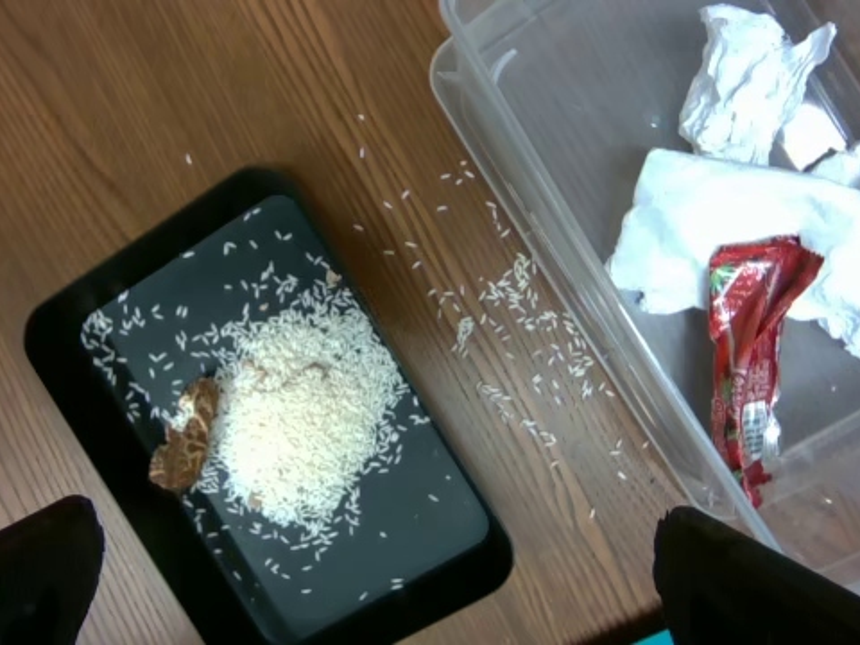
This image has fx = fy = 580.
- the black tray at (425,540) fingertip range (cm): 28.4
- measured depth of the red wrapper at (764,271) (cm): 29.5
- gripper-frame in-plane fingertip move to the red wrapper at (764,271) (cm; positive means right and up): (19.6, -3.3)
